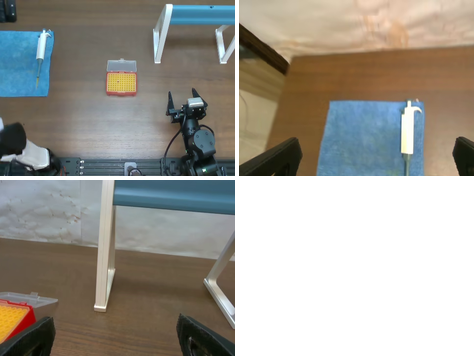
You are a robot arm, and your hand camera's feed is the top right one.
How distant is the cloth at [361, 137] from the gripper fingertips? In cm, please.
Roughly 38 cm.
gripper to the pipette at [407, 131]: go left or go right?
Right.
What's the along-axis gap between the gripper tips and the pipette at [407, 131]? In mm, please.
Roughly 259 mm.
